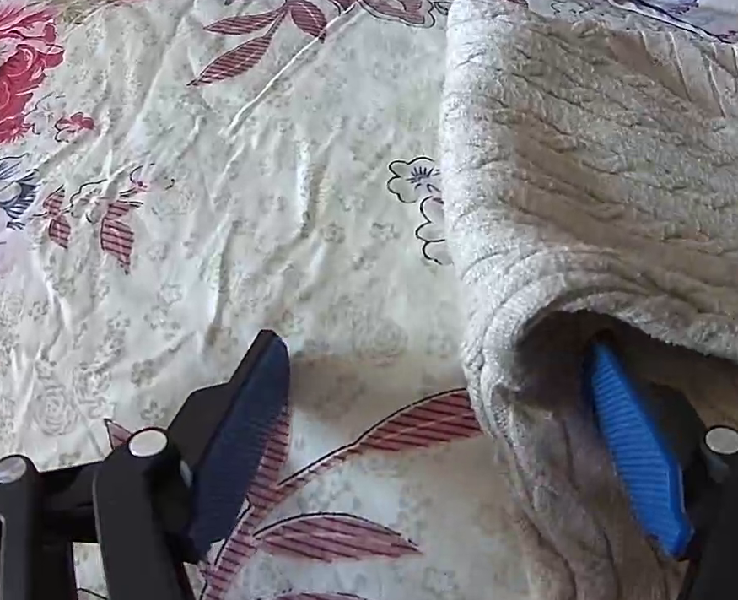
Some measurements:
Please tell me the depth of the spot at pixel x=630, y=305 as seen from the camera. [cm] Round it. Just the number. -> 10
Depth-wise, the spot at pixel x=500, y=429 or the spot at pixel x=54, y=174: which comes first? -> spot at pixel x=500, y=429
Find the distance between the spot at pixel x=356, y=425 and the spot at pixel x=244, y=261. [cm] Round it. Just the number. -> 6
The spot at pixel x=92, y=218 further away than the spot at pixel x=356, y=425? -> Yep
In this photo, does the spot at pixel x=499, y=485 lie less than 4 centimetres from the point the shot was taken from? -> Nope
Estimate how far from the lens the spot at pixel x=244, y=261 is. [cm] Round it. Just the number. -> 14
